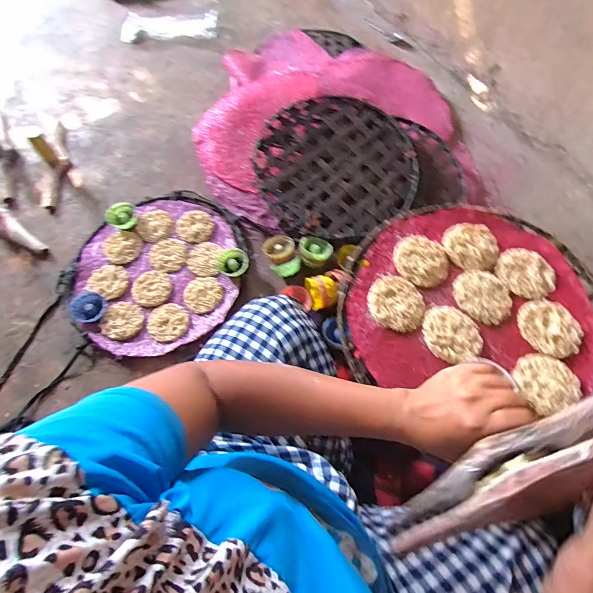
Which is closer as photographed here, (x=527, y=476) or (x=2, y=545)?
(x=2, y=545)

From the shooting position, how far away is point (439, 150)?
2.867 ft

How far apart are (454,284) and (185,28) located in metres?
1.118

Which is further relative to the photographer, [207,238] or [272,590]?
[207,238]

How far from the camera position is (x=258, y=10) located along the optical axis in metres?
1.193

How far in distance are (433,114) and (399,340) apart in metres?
0.703

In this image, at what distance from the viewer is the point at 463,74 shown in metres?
1.014

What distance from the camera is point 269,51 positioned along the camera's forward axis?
3.428 ft

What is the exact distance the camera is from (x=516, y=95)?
0.914 meters

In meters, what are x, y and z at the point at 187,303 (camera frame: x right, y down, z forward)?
(-0.217, 0.015, 0.729)

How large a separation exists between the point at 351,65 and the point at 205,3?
562 millimetres

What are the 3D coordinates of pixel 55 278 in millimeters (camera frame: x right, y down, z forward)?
(-487, -36, 741)

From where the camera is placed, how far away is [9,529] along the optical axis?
0.549ft

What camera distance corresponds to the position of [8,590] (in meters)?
0.152

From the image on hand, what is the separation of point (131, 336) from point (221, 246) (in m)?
0.255

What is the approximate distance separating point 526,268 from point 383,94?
1.967 ft

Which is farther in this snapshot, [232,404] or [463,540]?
[463,540]

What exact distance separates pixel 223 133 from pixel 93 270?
433 millimetres

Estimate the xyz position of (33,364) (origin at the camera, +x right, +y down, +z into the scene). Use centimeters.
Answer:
(-48.4, 12.5, 67.3)

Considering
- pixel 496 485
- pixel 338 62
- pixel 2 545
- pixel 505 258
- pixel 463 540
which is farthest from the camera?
pixel 338 62

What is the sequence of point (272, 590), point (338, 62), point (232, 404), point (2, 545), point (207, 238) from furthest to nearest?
point (338, 62)
point (207, 238)
point (232, 404)
point (272, 590)
point (2, 545)

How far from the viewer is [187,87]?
3.444 feet

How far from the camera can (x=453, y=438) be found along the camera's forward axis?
0.299m
